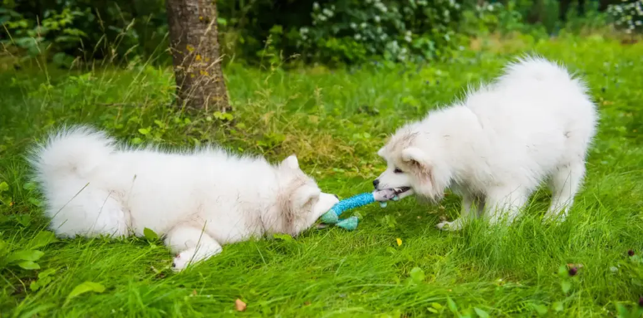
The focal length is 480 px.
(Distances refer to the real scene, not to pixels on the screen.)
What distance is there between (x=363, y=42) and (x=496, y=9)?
499 cm

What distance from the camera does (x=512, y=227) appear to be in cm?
275

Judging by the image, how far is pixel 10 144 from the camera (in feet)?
13.0

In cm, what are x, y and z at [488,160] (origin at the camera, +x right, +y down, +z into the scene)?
(103, 1, 295)

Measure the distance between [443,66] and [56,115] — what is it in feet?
19.5

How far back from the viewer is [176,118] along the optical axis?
405 centimetres

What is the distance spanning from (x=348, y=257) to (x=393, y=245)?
398 millimetres

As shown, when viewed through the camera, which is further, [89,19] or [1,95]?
[89,19]

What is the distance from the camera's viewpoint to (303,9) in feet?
29.6

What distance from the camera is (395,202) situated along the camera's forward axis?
3.51m

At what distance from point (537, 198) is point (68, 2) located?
713 cm

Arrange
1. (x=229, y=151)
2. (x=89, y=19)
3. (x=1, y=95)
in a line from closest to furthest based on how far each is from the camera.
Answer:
(x=229, y=151) → (x=1, y=95) → (x=89, y=19)

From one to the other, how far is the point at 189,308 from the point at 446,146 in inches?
70.1

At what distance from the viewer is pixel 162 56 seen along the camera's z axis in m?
7.49

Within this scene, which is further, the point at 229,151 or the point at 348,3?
the point at 348,3

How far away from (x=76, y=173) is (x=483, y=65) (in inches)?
277

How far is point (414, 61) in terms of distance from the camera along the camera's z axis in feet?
27.7

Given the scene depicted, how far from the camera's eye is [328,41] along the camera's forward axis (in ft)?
27.2

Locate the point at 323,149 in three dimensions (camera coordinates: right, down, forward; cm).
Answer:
(1, -8, 440)

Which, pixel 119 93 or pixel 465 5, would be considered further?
pixel 465 5

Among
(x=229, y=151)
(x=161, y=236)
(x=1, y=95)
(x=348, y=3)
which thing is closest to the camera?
(x=161, y=236)

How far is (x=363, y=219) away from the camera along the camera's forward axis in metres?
3.22

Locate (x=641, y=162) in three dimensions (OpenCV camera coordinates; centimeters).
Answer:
(288, 3, 431)
